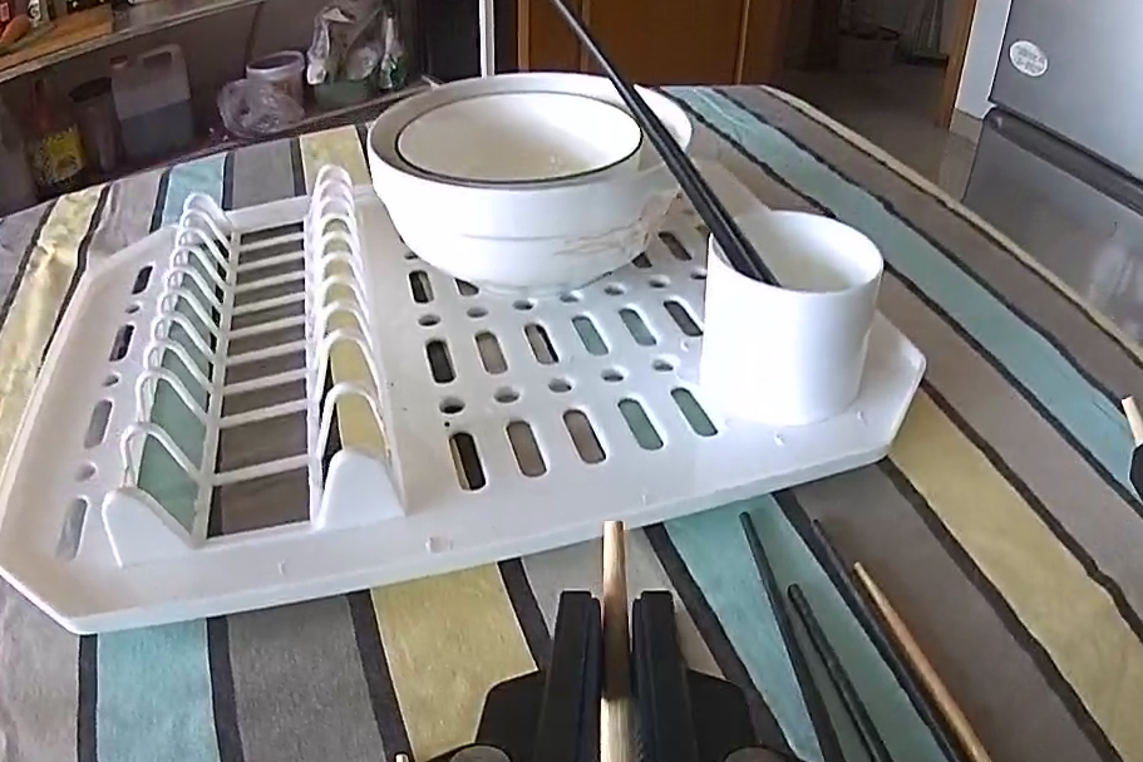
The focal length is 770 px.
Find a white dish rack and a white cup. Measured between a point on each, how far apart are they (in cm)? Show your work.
White dish rack: pixel (270, 411), depth: about 29.8 cm
White cup: pixel (787, 348), depth: about 27.7 cm
Offset in the image plane: about 20.7 cm
Depth offset = 29.8 - 27.7 = 2.1 cm
Distance = sqrt(offset in the image plane^2 + depth offset^2) = sqrt(20.7^2 + 2.1^2) = 20.8 cm
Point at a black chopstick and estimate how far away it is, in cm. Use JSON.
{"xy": [744, 257], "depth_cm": 29.4}
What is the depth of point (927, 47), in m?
3.440
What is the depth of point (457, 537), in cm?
25.0
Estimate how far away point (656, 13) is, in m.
1.610
